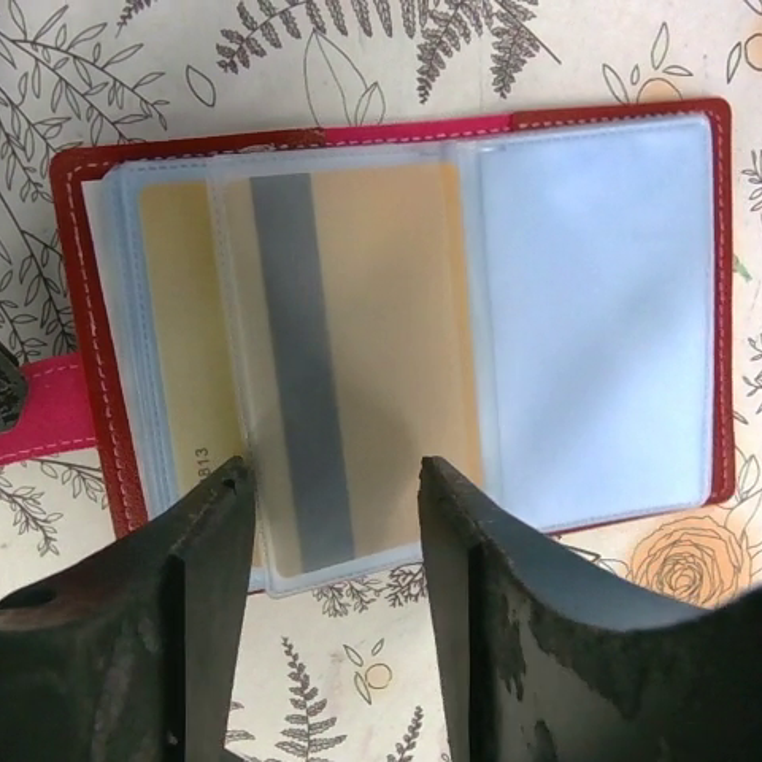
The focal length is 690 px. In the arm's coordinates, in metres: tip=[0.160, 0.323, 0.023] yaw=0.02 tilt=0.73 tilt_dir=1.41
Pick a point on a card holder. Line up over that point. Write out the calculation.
Card holder: at (391, 305)
Where the gripper would land: (333, 467)
Gap right in the picture ~ 0.013 m
Gap up in the picture ~ 0.036 m
Picture right, in the arm's axes = (cos(yaw), sin(yaw)) = (cos(0.02), sin(0.02)) = (1.000, 0.020)
Picture up, in the arm's axes = (-sin(yaw), cos(yaw)) = (-0.020, 1.000)
Move = gap right * picture right + gap up * picture up = 0.013 * (1.000, 0.020) + 0.036 * (-0.020, 1.000) = (0.012, 0.036) m
Goal = tip + move = (0.160, 0.323) + (0.012, 0.036) = (0.172, 0.359) m
Distance to move = sqrt(0.012**2 + 0.036**2) = 0.038 m
Lined up to begin with (within 0.02 m)? 0.038 >= 0.02, so no
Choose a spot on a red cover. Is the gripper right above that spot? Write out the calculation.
Red cover: at (83, 165)
Where the gripper would land: (333, 467)
Gap right in the picture ~ -0.052 m
Gap up in the picture ~ 0.066 m
Picture right, in the arm's axes = (cos(yaw), sin(yaw)) = (cos(0.02), sin(0.02)) = (1.000, 0.020)
Picture up, in the arm's axes = (-sin(yaw), cos(yaw)) = (-0.020, 1.000)
Move = gap right * picture right + gap up * picture up = -0.052 * (1.000, 0.020) + 0.066 * (-0.020, 1.000) = (-0.053, 0.065) m
Goal = tip + move = (0.160, 0.323) + (-0.053, 0.065) = (0.107, 0.388) m
Distance to move = sqrt((-0.053)**2 + 0.065**2) = 0.084 m
Lined up (within 0.02 m)? 0.084 >= 0.02, so no
